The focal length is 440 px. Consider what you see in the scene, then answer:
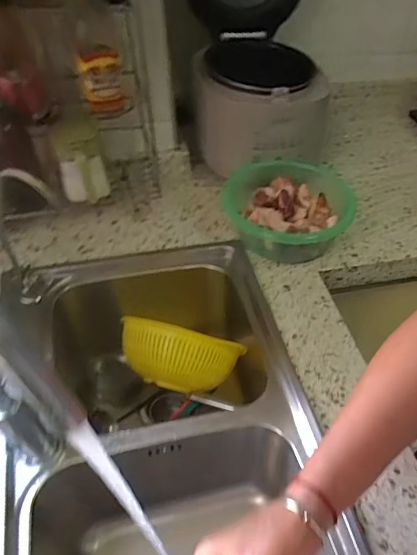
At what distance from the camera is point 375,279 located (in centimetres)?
82.2

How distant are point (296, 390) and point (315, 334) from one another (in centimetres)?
11.8

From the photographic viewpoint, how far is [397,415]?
0.329 metres

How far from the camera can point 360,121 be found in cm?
119.1

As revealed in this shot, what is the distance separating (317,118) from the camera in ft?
2.903

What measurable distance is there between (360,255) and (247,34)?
0.498 metres

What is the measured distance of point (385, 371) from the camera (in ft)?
1.099

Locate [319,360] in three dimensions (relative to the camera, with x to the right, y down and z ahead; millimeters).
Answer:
(165, 127, 631)

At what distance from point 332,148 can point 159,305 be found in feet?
1.770

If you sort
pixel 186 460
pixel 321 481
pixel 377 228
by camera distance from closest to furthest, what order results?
1. pixel 321 481
2. pixel 186 460
3. pixel 377 228

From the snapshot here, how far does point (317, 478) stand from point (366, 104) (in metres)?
1.138

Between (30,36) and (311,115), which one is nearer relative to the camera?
(30,36)

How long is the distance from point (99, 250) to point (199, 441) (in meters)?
0.411

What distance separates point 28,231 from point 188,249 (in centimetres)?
27.4

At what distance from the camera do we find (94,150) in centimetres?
81.6

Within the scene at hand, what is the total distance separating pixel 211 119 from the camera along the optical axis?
90.1 cm

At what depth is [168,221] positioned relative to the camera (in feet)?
2.901

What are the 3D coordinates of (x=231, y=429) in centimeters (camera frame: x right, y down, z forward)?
(3.3, 21.0, 56.9)

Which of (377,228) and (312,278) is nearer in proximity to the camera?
(312,278)

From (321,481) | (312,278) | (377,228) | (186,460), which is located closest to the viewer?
(321,481)

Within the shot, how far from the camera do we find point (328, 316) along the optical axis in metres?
0.695

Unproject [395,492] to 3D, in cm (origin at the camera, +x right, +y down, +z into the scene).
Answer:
(22.8, 26.0, 46.9)

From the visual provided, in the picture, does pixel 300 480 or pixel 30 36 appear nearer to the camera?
pixel 300 480
